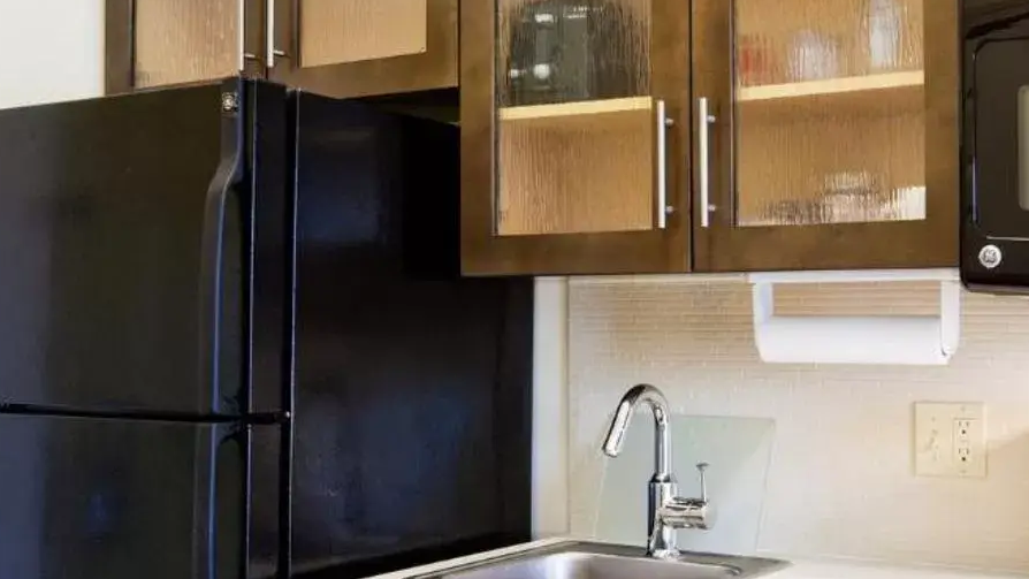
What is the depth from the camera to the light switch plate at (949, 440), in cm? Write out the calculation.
Opposite edges: (949, 402), (949, 478)
True size across the view ≈ 11.6 cm
Apparent size = 478 − 402 = 76 px
Focal length ≈ 1380 px
Depth = focal length × true size ÷ apparent size = 1380 × 11.6 ÷ 76 = 210.6 cm
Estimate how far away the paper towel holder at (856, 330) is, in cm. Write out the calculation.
Opposite edges: (751, 319), (962, 319)
True size across the view ≈ 30.5 cm
Apparent size = 962 − 751 = 211 px
Depth = focal length × true size ÷ apparent size = 1380 × 30.5 ÷ 211 = 199.5 cm
